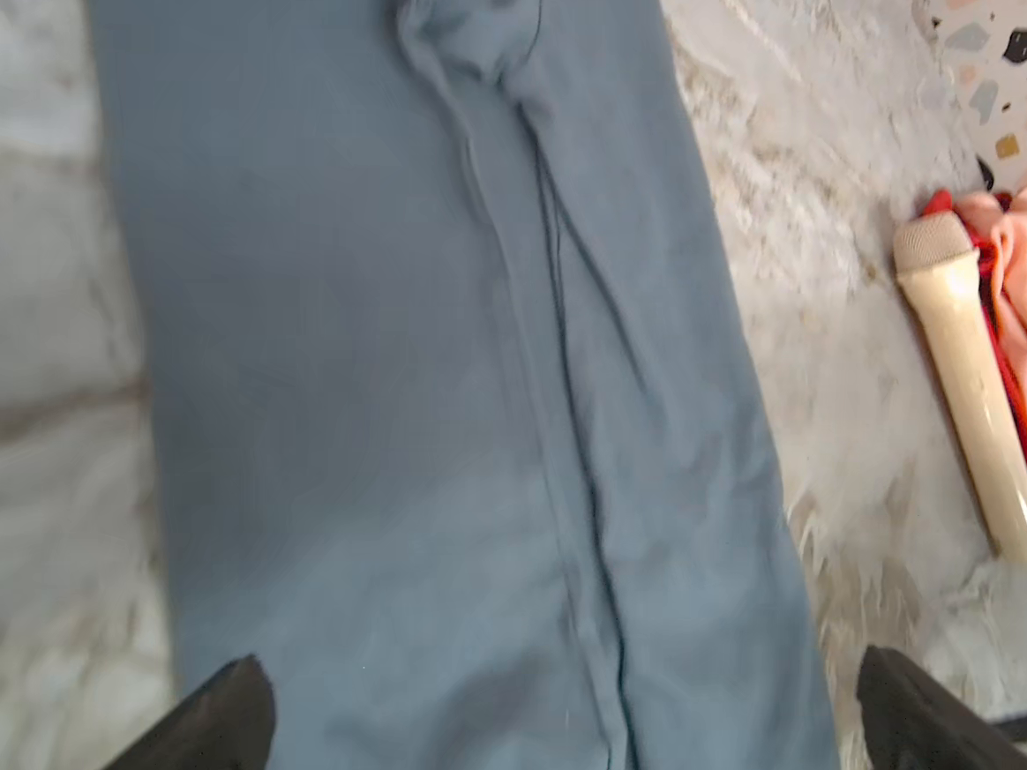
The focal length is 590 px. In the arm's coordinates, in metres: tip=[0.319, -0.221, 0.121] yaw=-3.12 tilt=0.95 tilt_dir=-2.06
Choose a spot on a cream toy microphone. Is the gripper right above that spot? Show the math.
Cream toy microphone: pixel (933, 245)
Going straight down, the gripper lands at: (361, 639)
Error right in the image ≈ 0.342 m
Error up in the image ≈ 0.205 m
Image right, in the arm's axes = (cos(yaw), sin(yaw)) = (cos(-3.12), sin(-3.12)) = (-1.000, -0.022)
Image up, in the arm's axes = (-sin(yaw), cos(yaw)) = (0.022, -1.000)
Move = error right × image right + error up × image up = 0.342 × (-1.000, -0.022) + 0.205 × (0.022, -1.000) = (-0.337, -0.213) m
New position = tip + move = (0.319, -0.221) + (-0.337, -0.213) = (-0.018, -0.434) m
Distance to move = √((-0.337)² + (-0.213)²) = 0.399 m
Lined up (within 0.02 m)? 0.399 ≥ 0.02, so no
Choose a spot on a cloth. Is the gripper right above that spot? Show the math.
Cloth: pixel (475, 513)
Going straight down, the gripper lands at: (361, 639)
Error right in the image ≈ 0.035 m
Error up in the image ≈ 0.035 m
Image right, in the arm's axes = (cos(yaw), sin(yaw)) = (cos(-3.12), sin(-3.12)) = (-1.000, -0.022)
Image up, in the arm's axes = (-sin(yaw), cos(yaw)) = (0.022, -1.000)
Move = error right × image right + error up × image up = 0.035 × (-1.000, -0.022) + 0.035 × (0.022, -1.000) = (-0.034, -0.036) m
New position = tip + move = (0.319, -0.221) + (-0.034, -0.036) = (0.285, -0.257) m
Distance to move = √((-0.034)² + (-0.036)²) = 0.050 m
Lined up (within 0.02 m)? 0.050 ≥ 0.02, so no
